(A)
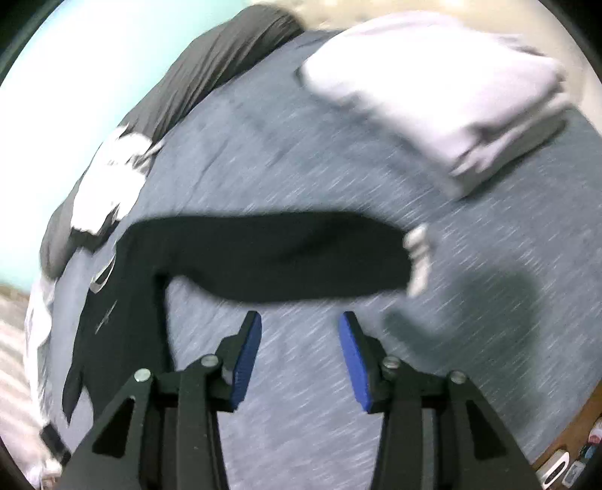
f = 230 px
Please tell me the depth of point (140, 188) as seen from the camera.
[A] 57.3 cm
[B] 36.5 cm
[A]
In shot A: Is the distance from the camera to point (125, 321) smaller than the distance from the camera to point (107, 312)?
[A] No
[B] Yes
[B]
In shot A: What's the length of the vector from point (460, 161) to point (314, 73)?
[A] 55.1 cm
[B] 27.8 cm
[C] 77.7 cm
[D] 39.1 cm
[B]
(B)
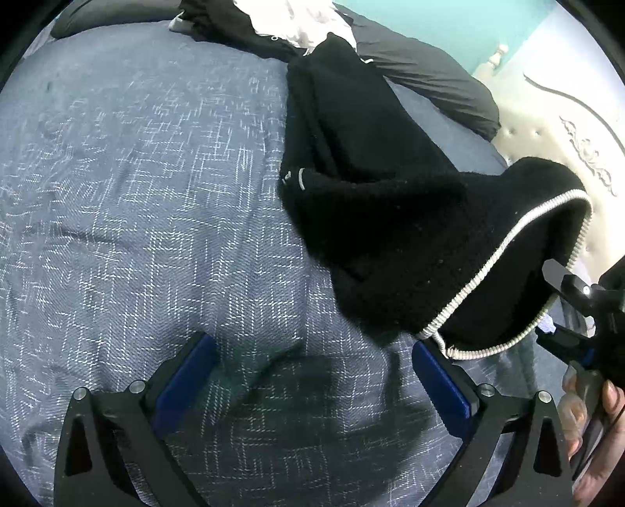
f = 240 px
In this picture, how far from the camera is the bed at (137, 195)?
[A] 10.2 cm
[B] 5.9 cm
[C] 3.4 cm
[A]
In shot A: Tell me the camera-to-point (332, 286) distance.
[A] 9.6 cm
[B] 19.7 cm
[B]
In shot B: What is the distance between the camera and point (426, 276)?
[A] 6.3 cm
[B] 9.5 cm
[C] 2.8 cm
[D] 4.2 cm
[B]
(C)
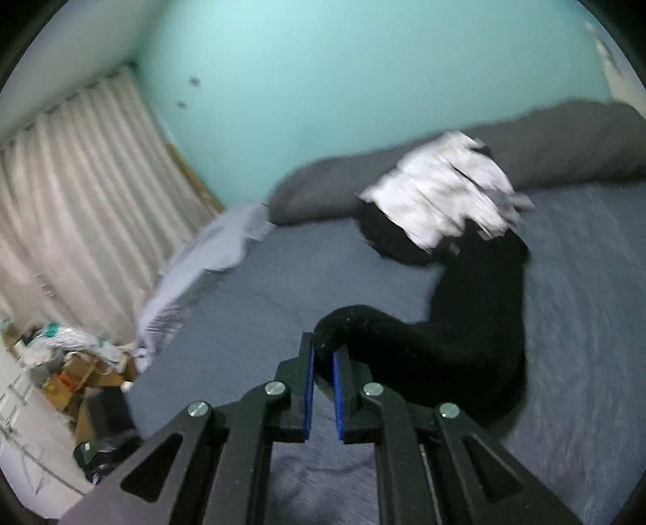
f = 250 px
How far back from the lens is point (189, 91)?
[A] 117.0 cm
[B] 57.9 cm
[A]
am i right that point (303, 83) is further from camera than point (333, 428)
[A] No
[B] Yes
[B]
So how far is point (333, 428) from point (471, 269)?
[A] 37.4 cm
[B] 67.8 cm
[A]
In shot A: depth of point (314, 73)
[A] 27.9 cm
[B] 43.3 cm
[A]
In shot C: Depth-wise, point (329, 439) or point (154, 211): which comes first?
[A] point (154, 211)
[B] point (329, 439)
[B]
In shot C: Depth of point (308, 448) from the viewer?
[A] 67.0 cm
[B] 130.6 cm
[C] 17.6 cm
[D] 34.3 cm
[D]
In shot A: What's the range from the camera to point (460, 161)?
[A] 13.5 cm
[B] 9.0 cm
[A]
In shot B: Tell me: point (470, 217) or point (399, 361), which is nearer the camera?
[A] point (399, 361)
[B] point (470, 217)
[B]
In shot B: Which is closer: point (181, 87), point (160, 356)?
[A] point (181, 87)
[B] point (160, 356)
[B]
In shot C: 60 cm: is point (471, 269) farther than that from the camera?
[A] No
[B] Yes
[A]
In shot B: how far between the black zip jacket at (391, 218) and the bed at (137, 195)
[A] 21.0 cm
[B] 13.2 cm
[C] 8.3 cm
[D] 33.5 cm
[B]
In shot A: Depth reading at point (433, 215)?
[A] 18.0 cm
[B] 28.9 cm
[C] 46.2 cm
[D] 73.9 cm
[A]
